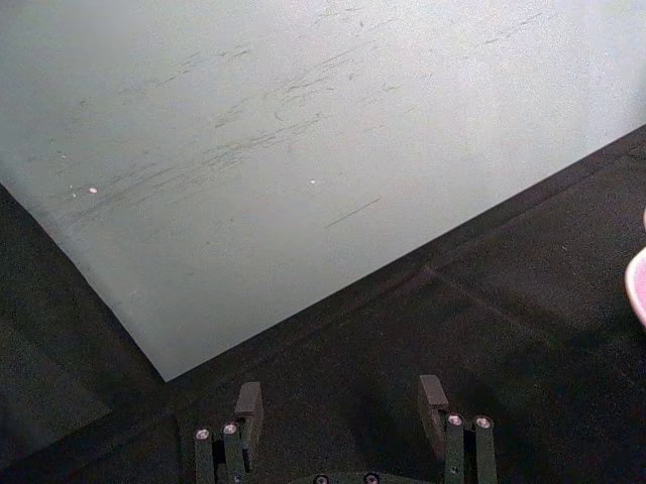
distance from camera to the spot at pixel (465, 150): 79.8 centimeters
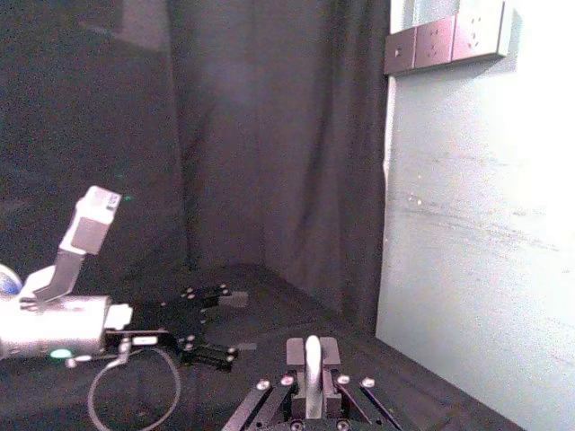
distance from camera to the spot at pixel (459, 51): 66.5 centimeters
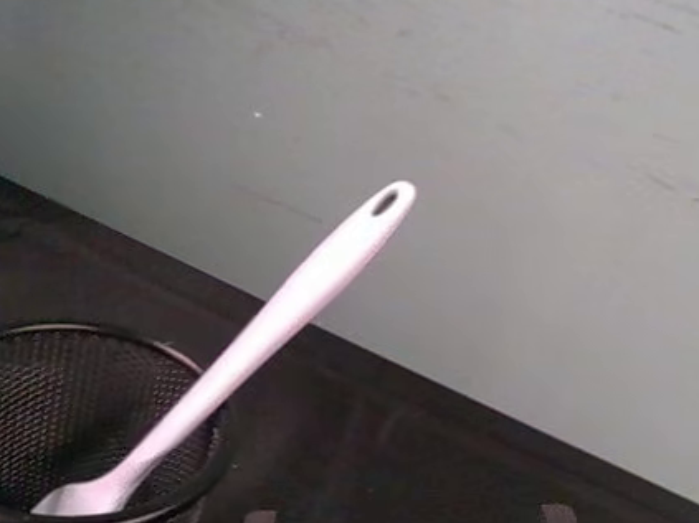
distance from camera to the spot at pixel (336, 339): 45.0 centimeters
